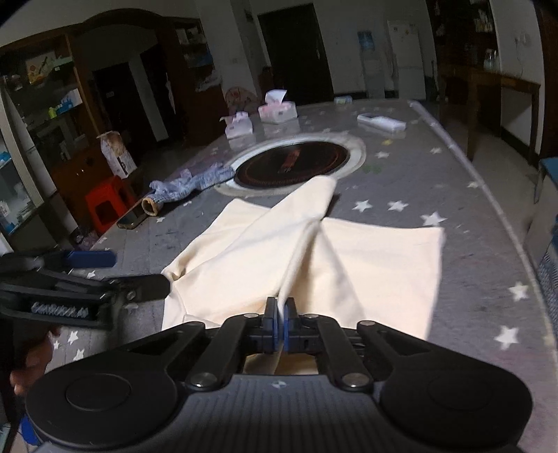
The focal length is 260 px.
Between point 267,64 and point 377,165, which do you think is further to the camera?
point 267,64

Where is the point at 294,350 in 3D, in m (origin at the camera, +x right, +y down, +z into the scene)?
(0.006, 0.041, 0.093)

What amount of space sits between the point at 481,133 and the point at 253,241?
3.194 metres

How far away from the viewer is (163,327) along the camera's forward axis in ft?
0.764

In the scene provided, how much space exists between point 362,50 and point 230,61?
2257 mm

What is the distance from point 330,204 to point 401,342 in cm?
29.1

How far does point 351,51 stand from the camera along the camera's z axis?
3.568m

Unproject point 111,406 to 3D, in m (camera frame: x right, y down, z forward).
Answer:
(-0.036, 0.035, 0.038)

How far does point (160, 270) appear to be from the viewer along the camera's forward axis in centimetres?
32.1

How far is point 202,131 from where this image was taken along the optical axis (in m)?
3.619

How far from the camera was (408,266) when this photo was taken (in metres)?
0.219

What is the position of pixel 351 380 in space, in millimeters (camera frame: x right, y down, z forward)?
(18, 34, 55)

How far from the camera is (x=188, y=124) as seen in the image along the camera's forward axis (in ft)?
11.759

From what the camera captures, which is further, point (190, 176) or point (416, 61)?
point (416, 61)

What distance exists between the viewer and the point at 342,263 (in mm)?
243

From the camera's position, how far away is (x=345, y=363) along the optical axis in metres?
0.063

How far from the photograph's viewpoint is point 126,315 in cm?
26.6

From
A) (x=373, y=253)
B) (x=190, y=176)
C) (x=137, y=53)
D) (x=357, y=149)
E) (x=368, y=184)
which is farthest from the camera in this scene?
(x=137, y=53)

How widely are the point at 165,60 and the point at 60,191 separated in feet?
8.832

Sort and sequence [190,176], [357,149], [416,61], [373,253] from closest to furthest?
1. [373,253]
2. [357,149]
3. [190,176]
4. [416,61]

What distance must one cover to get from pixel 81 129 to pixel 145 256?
8.127 ft

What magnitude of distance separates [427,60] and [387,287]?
4777 millimetres

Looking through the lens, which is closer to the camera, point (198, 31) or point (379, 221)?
point (379, 221)
